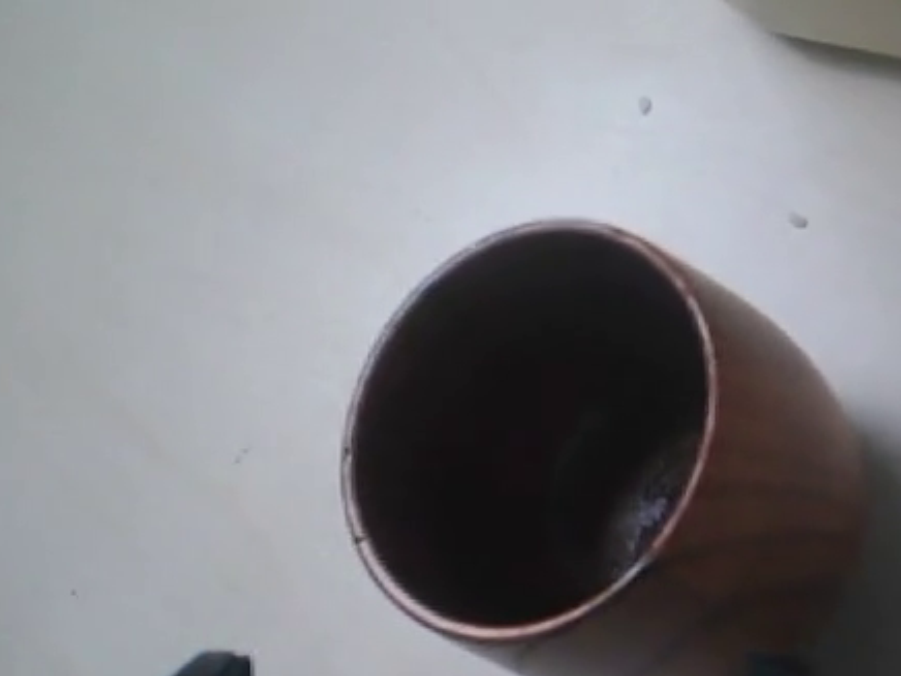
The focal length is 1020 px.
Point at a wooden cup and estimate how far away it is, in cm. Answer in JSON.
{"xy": [602, 470], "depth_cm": 21.5}
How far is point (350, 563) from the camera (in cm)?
26.8
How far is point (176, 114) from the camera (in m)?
0.376
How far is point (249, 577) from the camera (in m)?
0.288
